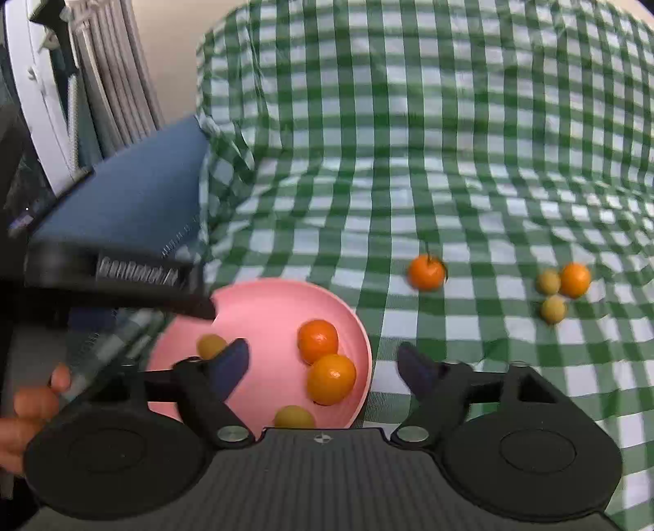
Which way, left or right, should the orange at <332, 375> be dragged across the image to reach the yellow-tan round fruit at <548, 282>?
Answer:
right
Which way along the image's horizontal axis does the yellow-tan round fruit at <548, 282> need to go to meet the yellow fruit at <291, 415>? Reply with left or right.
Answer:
left
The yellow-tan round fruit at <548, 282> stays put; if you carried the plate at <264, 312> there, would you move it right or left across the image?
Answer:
right
